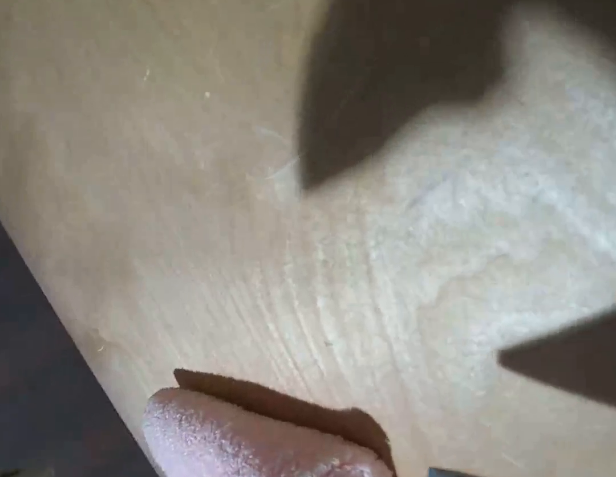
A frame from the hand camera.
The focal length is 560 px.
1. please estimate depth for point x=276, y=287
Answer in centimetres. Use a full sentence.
In camera coordinates, point x=276, y=287 has a depth of 19.4 centimetres.
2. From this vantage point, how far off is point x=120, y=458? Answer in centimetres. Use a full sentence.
Relative to the camera, point x=120, y=458 sits at a depth of 98.6 centimetres.
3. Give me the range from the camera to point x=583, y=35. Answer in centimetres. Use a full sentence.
Point x=583, y=35 has a depth from the camera of 9.3 centimetres.
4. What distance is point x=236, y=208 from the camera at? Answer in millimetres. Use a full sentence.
The distance from the camera to point x=236, y=208 is 191 millimetres.
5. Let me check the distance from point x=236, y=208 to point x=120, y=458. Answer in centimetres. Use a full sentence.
The distance of point x=236, y=208 from point x=120, y=458 is about 96.1 centimetres.
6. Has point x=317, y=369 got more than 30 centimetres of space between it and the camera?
no
